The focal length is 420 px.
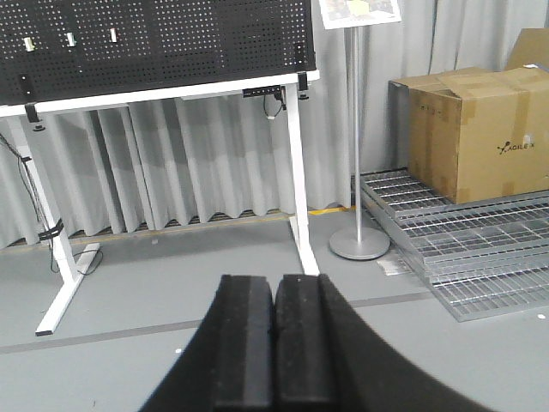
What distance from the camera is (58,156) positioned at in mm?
2111

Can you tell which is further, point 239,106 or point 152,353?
point 239,106

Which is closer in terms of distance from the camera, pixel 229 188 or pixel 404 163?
pixel 229 188

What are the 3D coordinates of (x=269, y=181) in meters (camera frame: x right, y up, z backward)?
(-0.029, 0.058, -2.291)

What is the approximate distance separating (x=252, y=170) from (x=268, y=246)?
1.399ft

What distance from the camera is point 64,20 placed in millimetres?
1287

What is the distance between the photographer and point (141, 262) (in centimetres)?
204.1

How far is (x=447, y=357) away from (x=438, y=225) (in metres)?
0.631

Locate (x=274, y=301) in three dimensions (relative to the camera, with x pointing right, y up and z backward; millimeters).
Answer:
(0, -28, -109)

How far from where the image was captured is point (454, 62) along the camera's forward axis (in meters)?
2.280

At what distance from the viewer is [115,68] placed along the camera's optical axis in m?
1.350

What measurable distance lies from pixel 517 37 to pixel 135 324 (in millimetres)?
2190

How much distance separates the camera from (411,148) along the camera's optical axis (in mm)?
2119

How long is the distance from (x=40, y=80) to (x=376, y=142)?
1686 mm

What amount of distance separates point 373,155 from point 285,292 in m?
2.410

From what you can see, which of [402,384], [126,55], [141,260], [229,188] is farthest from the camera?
[229,188]

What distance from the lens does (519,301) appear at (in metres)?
1.512

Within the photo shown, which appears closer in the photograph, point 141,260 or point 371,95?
point 141,260

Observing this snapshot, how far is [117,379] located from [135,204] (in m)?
1.074

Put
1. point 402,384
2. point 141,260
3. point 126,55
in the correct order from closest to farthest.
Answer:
point 402,384
point 126,55
point 141,260

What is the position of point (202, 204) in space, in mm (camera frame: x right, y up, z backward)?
(-389, -67, -2260)

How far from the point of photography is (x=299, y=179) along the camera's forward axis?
1786 mm

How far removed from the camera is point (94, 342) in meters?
1.537
